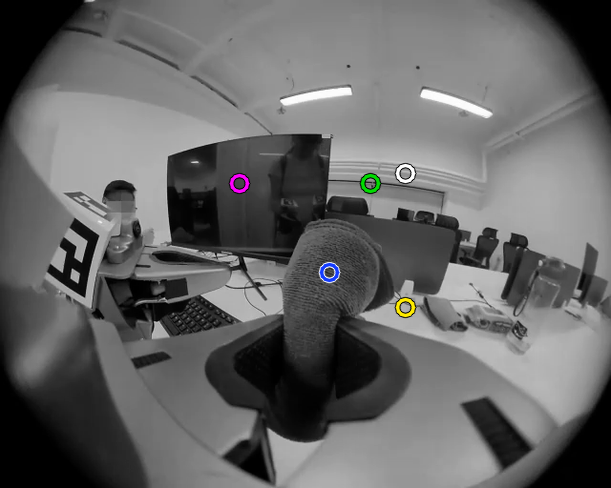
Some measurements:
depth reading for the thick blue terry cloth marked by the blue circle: 3.2 inches
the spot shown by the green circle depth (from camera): 120.0 inches
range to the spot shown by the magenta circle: 15.1 inches
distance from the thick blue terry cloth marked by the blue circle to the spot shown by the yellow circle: 17.6 inches
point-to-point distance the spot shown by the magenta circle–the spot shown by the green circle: 132.4 inches
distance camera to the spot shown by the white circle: 95.6 inches
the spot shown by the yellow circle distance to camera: 14.8 inches
